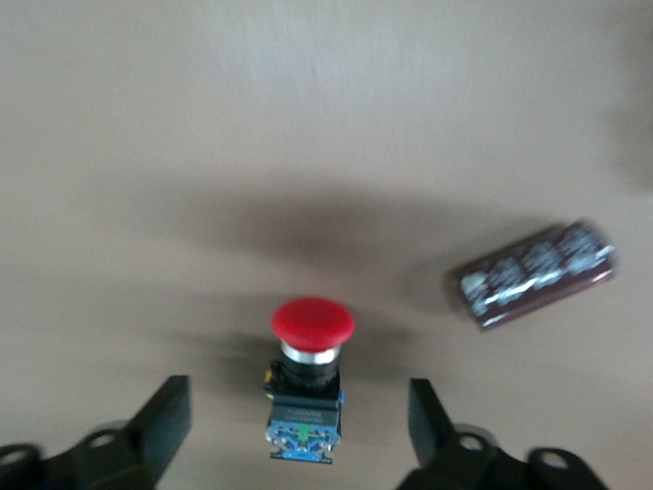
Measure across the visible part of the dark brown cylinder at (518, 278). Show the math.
Physical size ≈ 6.4 cm
Edge pixels: (463, 302), (608, 240)
Size in the image = √((608 - 463)² + (302 - 240)²) = 158 px
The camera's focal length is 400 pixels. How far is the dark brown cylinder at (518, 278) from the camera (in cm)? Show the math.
Depth = focal length × physical size / size in the image = 400 × 6.4 / 158 = 16.2 cm
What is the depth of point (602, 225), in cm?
18.6
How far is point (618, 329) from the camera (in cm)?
20.1
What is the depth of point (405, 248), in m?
0.194
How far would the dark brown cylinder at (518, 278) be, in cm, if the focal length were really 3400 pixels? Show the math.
Depth = focal length × physical size / size in the image = 3400 × 6.4 / 158 = 137.7 cm
